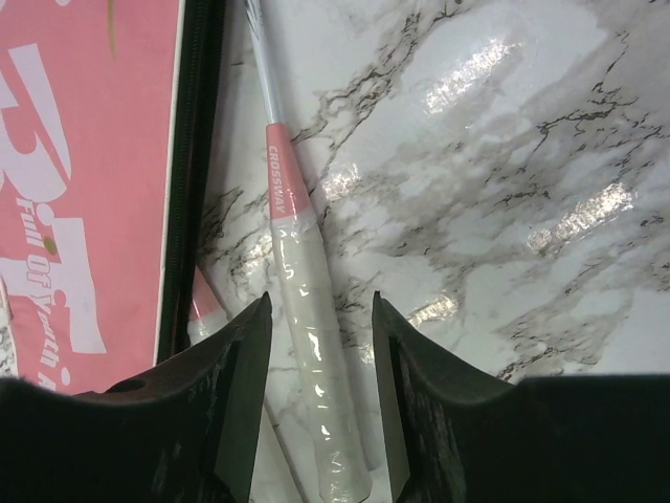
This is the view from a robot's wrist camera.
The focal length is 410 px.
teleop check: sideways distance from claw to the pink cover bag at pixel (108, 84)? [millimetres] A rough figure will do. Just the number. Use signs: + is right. -110
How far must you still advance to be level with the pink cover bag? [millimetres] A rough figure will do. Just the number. 119
